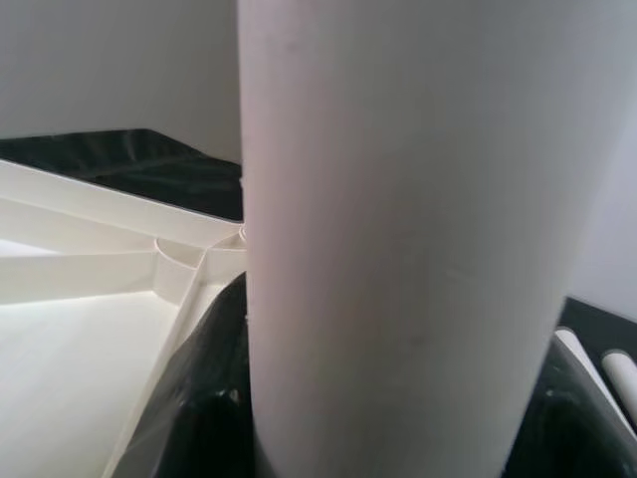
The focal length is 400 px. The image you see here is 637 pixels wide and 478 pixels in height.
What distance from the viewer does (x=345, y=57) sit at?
45mm

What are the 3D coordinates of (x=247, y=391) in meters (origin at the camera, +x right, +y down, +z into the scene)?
(-0.010, 0.023, 0.059)

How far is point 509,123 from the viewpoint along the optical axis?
46 millimetres

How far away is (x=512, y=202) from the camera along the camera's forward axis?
4.9 cm

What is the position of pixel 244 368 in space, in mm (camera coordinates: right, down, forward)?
(-11, 20, 61)

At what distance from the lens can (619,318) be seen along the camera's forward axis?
0.432 metres

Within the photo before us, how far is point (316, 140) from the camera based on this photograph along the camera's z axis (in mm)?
50

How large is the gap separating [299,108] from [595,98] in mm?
35

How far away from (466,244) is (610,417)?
37 millimetres

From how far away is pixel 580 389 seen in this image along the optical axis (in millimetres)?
62

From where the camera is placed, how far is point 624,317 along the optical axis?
17.01 inches

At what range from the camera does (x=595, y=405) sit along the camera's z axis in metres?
0.060

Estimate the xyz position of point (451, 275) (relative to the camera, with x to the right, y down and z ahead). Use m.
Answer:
(0.017, 0.005, 0.052)

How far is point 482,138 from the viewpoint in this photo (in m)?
0.046
